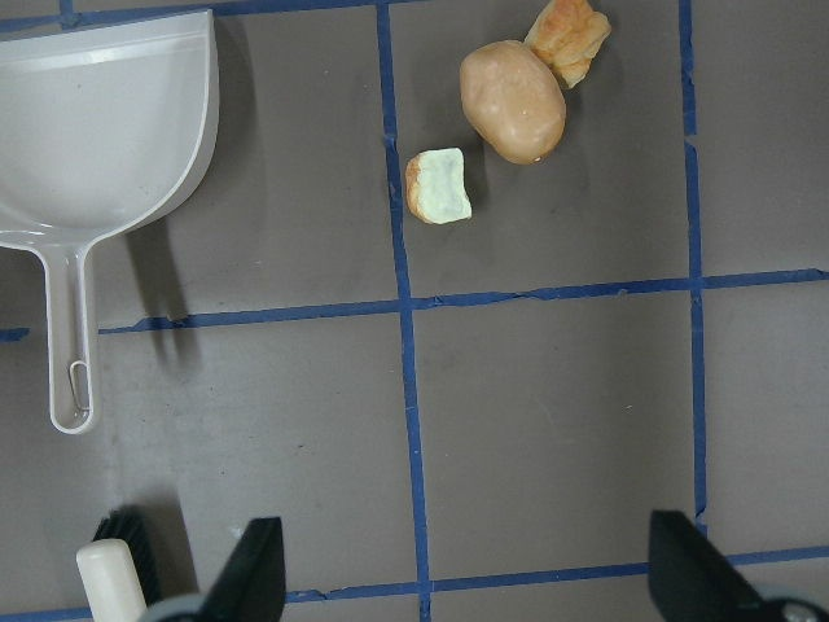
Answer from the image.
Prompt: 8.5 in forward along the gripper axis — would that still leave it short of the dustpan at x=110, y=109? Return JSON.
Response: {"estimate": true}

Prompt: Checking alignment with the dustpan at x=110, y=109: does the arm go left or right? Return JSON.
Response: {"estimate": "left"}

